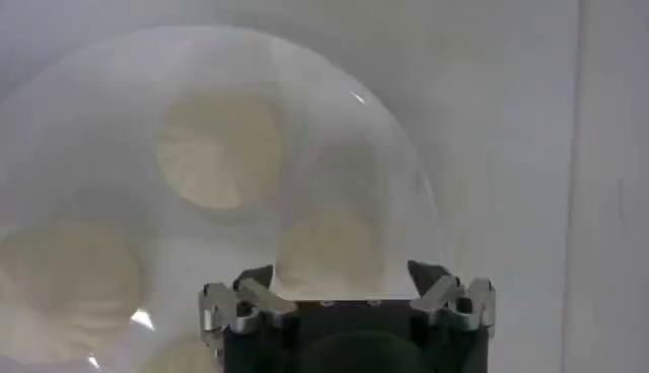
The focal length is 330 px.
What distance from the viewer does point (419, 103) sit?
278 mm

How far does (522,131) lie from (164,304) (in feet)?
1.079

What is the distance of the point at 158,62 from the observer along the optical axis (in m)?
0.208

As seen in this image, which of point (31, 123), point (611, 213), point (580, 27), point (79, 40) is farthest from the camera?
point (580, 27)

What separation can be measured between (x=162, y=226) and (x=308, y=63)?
148mm

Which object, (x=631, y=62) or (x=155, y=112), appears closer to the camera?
(x=155, y=112)

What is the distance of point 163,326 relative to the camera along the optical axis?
218 millimetres

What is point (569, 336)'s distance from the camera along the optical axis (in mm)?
300

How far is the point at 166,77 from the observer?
0.696ft

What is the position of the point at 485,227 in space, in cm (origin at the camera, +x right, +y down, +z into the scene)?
(13.9, 3.2, 28.8)

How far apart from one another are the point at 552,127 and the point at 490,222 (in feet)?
0.380

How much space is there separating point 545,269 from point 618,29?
234 millimetres

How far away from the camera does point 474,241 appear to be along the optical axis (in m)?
0.285

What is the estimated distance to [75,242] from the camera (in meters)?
0.205

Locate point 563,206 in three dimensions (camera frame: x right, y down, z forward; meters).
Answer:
(0.226, 0.014, 0.312)

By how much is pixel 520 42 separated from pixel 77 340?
42.4 centimetres

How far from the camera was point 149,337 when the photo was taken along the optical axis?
0.708ft

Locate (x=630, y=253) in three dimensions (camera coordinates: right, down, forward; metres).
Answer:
(0.262, 0.054, 0.282)

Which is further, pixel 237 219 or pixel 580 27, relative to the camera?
pixel 580 27

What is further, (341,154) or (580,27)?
(580,27)

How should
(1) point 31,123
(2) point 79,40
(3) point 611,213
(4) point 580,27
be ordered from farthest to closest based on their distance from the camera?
(4) point 580,27, (3) point 611,213, (2) point 79,40, (1) point 31,123

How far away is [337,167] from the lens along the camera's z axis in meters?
0.247

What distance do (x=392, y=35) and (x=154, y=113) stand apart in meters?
0.195
